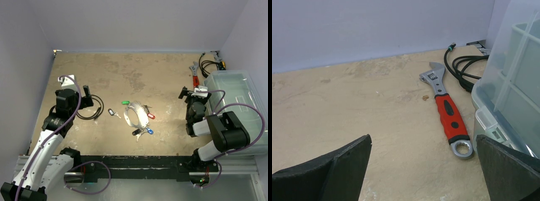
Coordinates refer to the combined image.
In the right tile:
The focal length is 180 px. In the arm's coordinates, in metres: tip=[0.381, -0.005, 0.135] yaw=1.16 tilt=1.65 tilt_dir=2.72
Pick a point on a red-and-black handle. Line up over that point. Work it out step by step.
Red-and-black handle: at (449, 115)
Going straight down, the gripper lands at: (430, 194)
Gap right in the picture ≈ 0.037 m
Gap up in the picture ≈ 0.124 m
Picture right, in the arm's axes = (cos(yaw), sin(yaw)) = (cos(1.16), sin(1.16)) = (0.399, 0.917)
Picture up, in the arm's axes = (-sin(yaw), cos(yaw)) = (-0.917, 0.399)
Move = gap right · picture right + gap up · picture up = 0.037 · (0.399, 0.917) + 0.124 · (-0.917, 0.399) = (-0.099, 0.083) m
New position = tip + move = (0.381, -0.005) + (-0.099, 0.083) = (0.282, 0.078) m
Distance to move = √((-0.099)² + 0.083²) = 0.129 m
Lined up before moving (within 0.02 m)? 0.129 ≥ 0.02, so no
